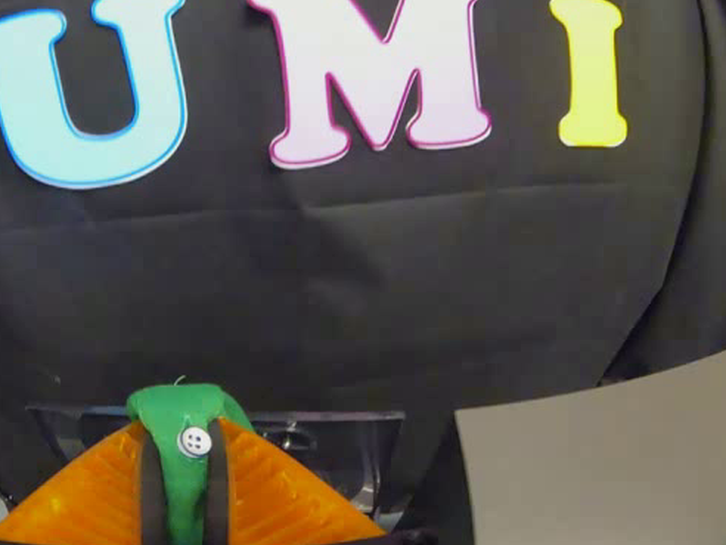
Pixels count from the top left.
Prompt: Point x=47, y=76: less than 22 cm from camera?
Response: No.

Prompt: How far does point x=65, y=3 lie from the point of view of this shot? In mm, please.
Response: Its depth is about 454 mm.

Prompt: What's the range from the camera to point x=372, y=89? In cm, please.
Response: Roughly 64.0 cm.

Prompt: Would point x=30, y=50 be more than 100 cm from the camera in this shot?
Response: No.

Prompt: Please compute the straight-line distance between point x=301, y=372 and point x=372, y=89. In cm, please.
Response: Around 57.1 cm.

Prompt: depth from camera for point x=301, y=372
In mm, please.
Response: I'd estimate 878 mm.

